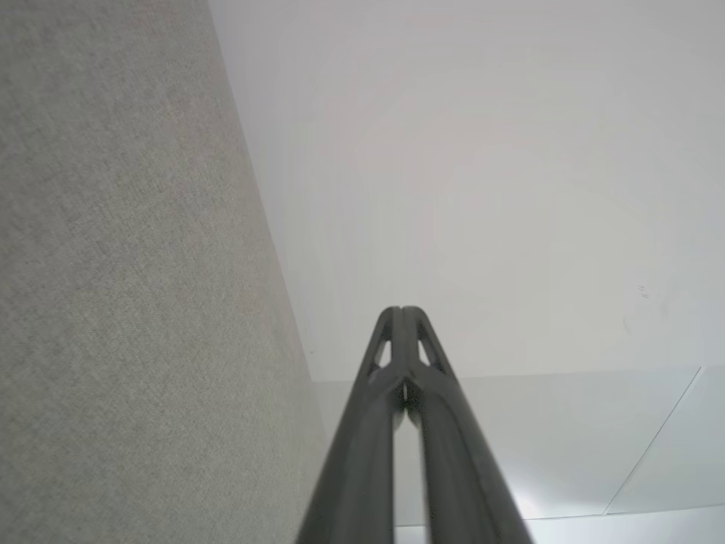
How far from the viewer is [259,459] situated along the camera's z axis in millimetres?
337

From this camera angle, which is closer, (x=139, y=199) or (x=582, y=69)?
(x=139, y=199)

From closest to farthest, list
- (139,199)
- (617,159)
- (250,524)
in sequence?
(139,199) < (250,524) < (617,159)

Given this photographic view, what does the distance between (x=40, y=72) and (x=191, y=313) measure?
14.2 centimetres

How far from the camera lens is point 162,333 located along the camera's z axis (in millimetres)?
217

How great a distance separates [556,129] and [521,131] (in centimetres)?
4.3

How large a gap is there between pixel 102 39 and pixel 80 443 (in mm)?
185

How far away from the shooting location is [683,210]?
1.548ft

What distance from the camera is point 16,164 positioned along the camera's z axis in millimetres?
143

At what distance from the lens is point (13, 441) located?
14.1 centimetres

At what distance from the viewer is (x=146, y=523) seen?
0.664 ft

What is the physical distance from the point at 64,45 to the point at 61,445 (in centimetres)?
16.7

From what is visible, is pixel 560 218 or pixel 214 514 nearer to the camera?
pixel 214 514

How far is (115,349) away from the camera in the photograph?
18.4 cm

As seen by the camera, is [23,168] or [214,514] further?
[214,514]

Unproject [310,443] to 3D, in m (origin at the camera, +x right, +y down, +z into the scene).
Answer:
(-0.066, 0.220, 0.492)

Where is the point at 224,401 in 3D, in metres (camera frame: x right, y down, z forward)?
(-0.100, 0.094, 0.282)

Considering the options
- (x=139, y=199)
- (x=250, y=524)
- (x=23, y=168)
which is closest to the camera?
(x=23, y=168)

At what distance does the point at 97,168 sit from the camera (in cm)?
17.6

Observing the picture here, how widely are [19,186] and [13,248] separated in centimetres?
2.3

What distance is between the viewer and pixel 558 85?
41.7cm

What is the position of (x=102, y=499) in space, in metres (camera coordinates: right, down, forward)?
(-0.118, 0.103, 0.177)

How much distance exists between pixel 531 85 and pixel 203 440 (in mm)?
490
